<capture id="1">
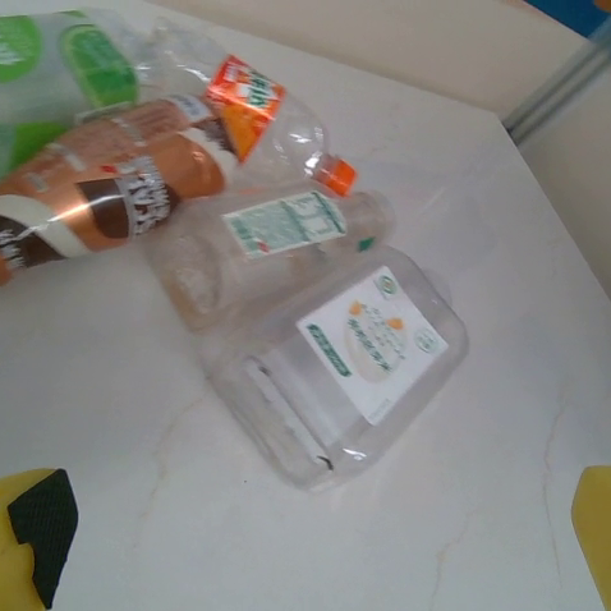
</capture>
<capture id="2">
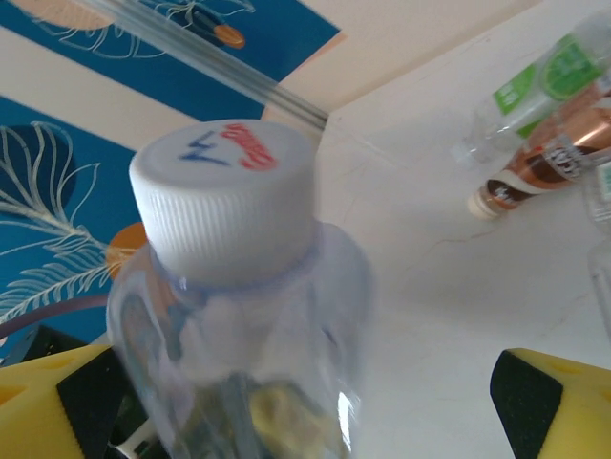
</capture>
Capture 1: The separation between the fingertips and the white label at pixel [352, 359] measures 153 millimetres.
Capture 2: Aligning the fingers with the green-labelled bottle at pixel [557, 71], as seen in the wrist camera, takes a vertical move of 51 millimetres up.
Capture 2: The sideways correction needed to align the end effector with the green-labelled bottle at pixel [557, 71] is 206 millimetres right.
